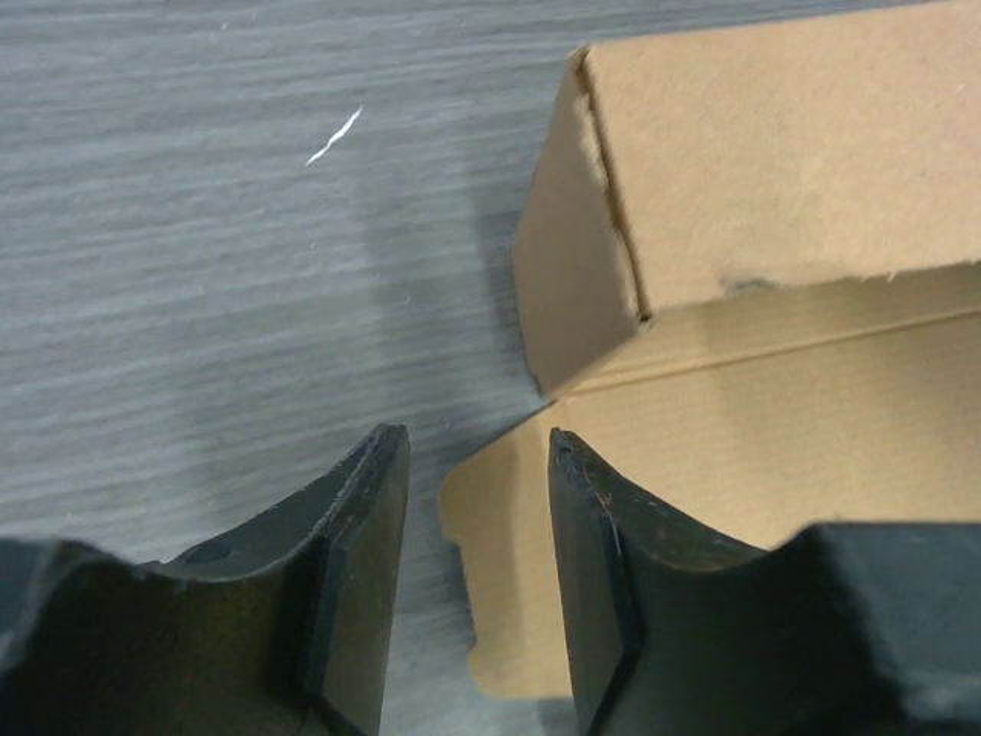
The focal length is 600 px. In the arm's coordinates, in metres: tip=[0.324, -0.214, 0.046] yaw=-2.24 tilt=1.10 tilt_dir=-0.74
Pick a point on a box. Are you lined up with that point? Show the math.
Box: pixel (747, 246)
Where the gripper would land if it went straight down: (466, 454)
Offset right in the picture ≈ 0.038 m
Offset up in the picture ≈ 0.028 m
Picture right, in the arm's axes = (cos(yaw), sin(yaw)) = (cos(-2.24), sin(-2.24)) = (-0.620, -0.784)
Picture up, in the arm's axes = (-sin(yaw), cos(yaw)) = (0.784, -0.620)
Move = offset right × picture right + offset up × picture up = 0.038 × (-0.620, -0.784) + 0.028 × (0.784, -0.620) = (-0.002, -0.047) m
New position = tip + move = (0.324, -0.214) + (-0.002, -0.047) = (0.322, -0.261) m
Length of the move = √((-0.002)² + (-0.047)²) = 0.047 m
Lined up (within 0.02 m)? 0.047 ≥ 0.02, so no
